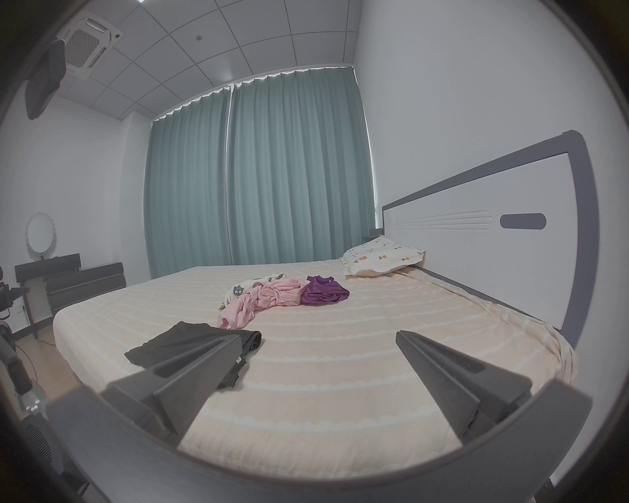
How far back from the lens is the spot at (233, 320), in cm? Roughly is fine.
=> Roughly 45 cm.
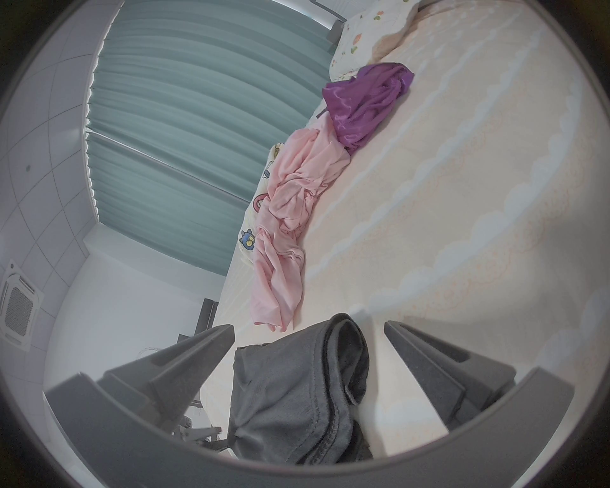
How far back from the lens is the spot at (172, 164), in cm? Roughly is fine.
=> Roughly 129 cm.
